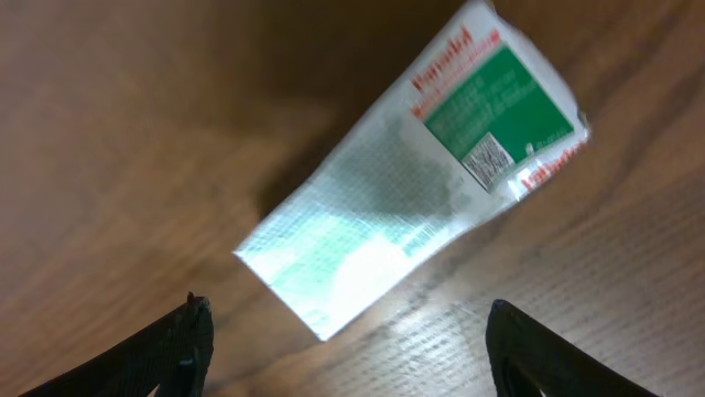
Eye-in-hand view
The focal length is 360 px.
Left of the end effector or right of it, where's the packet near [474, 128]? Pretty sure it's right.
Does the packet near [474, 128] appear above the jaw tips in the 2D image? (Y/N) Y.
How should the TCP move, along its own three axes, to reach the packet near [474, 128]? The gripper should go 1.5 inches right, 1.7 inches up and 1.5 inches forward.
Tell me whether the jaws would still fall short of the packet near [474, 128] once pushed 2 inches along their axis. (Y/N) N
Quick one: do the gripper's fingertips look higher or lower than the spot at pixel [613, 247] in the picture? In the picture, the gripper's fingertips appear lower than the spot at pixel [613, 247].
